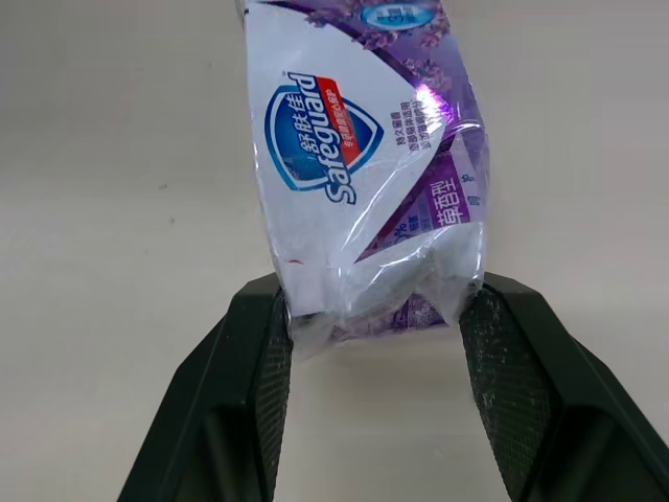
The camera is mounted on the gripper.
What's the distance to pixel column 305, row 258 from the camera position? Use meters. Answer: Roughly 0.085 meters.
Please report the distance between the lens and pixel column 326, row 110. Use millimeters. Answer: I'd say 96 millimeters.
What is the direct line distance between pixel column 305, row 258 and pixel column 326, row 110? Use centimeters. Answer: Around 3.7 centimeters, point to point.
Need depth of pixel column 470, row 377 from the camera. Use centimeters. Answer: Depth: 9.0 centimeters.
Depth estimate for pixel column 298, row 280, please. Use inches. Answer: It's 3.3 inches away.
